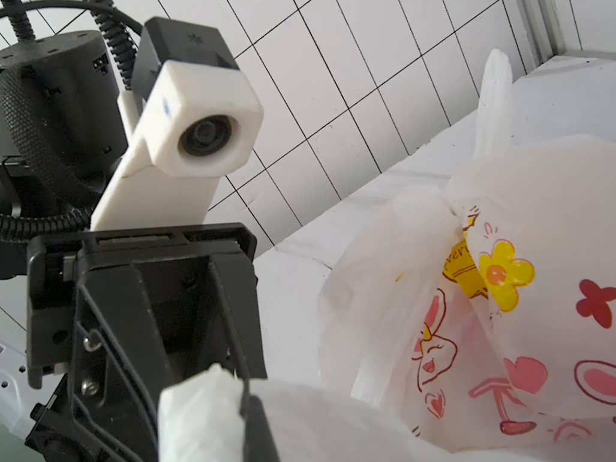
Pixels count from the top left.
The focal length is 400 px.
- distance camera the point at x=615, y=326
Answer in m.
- 0.270 m
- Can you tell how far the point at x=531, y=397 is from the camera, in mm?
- 294 mm
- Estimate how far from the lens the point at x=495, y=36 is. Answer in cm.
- 67.1 cm
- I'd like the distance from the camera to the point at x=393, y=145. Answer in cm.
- 70.4 cm
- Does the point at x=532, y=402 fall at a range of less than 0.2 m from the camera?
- nope
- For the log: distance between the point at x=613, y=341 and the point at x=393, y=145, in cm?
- 47.6 cm
